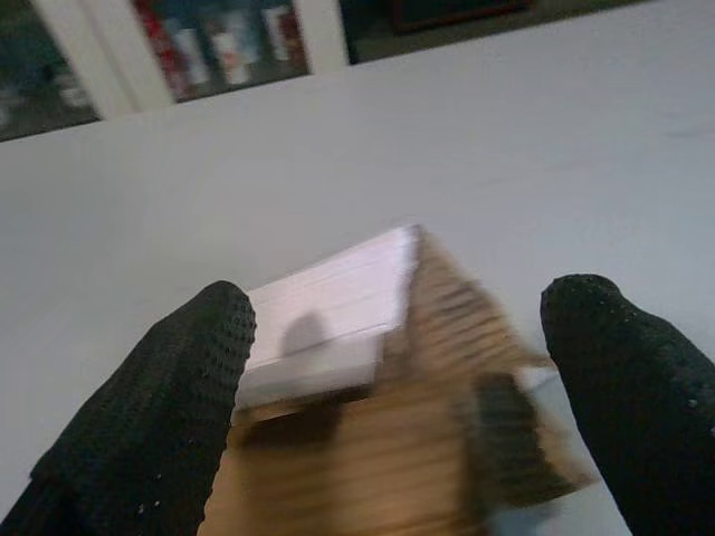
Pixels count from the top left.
Input: What is the distance between the camera and pixel (167, 318)?
[a] 49 millimetres
[b] 81 millimetres
Output: b
Input: does the camera sit more than 100 millimetres from pixel (682, 356)
[a] No
[b] Yes
Output: a
Input: How far back from pixel (244, 324) is pixel (296, 309) along the optical axis?
[a] 30 millimetres
[b] 59 millimetres
Output: b
Input: Check whether the distance from the camera to pixel (457, 514) exceeds 200 millimetres.
[a] No
[b] Yes
Output: a
Input: Distance, pixel (682, 356) to pixel (599, 459)?
Output: 25 millimetres
Input: If I'm looking through this camera, how far away is pixel (599, 459)?
[a] 46 millimetres
[b] 80 millimetres
[c] 138 millimetres
Output: b
Input: Straight-line distance, pixel (167, 318) to pixel (457, 514)?
[a] 162 millimetres
[b] 78 millimetres
Output: b
Input: Give an estimate of the distance between pixel (171, 400) and pixel (296, 309).
[a] 94 millimetres
[b] 59 millimetres
Output: a
